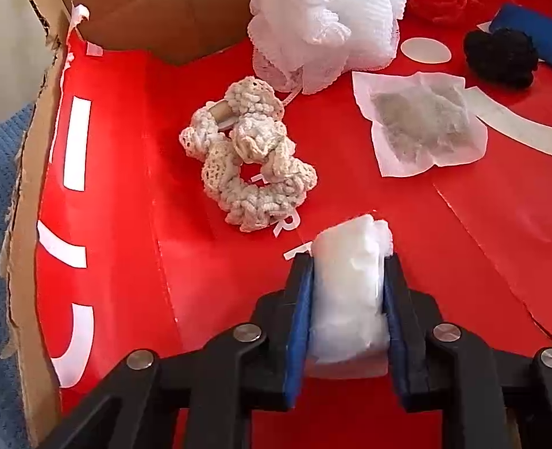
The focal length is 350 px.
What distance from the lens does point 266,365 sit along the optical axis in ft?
0.251

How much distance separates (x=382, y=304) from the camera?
102mm

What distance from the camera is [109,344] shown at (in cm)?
10.8

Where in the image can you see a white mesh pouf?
(329,2)

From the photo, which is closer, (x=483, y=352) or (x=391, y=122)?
(x=483, y=352)

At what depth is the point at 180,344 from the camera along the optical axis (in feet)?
0.382

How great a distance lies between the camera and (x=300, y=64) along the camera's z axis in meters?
0.159

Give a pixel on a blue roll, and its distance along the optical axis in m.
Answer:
(547, 37), 0.152 m

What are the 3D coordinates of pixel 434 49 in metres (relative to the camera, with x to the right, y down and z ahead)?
(0.093, -0.104, 0.178)

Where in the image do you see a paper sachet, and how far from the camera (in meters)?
[421, 124], 0.140 meters

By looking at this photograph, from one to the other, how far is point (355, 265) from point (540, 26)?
20.6cm

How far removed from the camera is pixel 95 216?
133 mm

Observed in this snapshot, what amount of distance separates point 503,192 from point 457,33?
0.128 m

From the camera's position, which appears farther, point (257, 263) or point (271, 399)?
point (257, 263)

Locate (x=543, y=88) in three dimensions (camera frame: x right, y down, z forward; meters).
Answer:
(0.149, -0.073, 0.147)

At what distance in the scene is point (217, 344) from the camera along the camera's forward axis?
0.259ft

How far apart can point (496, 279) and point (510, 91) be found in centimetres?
11.0

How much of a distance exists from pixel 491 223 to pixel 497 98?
77mm

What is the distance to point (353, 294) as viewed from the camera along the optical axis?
0.104m

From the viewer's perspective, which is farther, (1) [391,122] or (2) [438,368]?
(1) [391,122]

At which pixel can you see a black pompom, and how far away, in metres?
[502, 57], 0.139 metres
